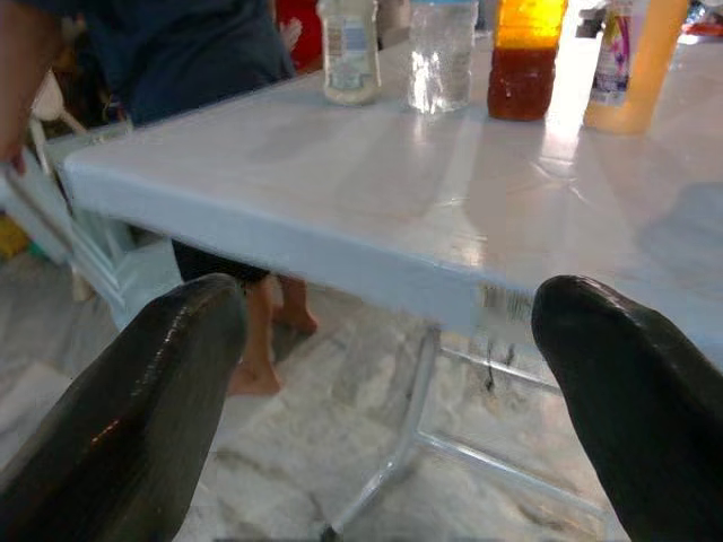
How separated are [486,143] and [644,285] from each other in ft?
0.635

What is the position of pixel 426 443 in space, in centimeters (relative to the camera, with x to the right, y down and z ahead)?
(13.5, 37.4, 99.9)

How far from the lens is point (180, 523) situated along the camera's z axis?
0.233ft

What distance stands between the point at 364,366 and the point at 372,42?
2.937ft

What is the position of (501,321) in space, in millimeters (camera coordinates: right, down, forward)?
(64, 24, 216)

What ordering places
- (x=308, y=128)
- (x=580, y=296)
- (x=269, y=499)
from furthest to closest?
(x=269, y=499) → (x=308, y=128) → (x=580, y=296)

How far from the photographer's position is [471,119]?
421 mm

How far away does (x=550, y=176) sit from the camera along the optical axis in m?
0.315

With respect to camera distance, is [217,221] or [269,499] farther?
[269,499]

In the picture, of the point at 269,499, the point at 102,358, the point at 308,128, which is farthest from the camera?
the point at 269,499

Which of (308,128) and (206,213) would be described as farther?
(308,128)

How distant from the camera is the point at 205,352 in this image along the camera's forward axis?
0.252 feet

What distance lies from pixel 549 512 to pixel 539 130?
0.789m

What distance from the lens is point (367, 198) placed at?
0.295 metres

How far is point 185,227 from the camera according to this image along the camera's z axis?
1.045 feet

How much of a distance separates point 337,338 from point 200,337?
1.227 meters

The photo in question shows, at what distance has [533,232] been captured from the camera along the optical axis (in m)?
0.254

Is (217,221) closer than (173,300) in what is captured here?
No

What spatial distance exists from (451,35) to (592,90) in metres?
0.130

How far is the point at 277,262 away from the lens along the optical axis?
11.31 inches

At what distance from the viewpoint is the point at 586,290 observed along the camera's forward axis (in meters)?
0.085

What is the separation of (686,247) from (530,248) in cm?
8.1

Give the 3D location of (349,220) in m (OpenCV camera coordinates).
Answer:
(-0.009, -0.029, 0.271)
